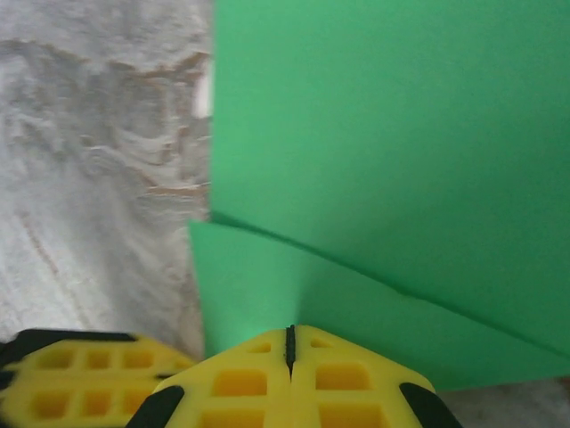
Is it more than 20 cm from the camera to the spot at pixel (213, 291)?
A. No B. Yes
A. No
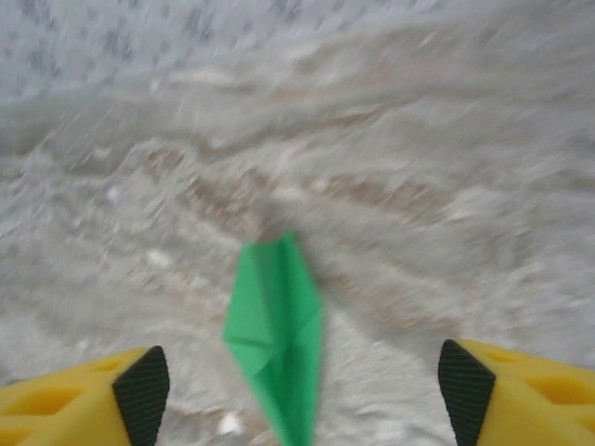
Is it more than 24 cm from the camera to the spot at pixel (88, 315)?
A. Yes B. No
A. Yes
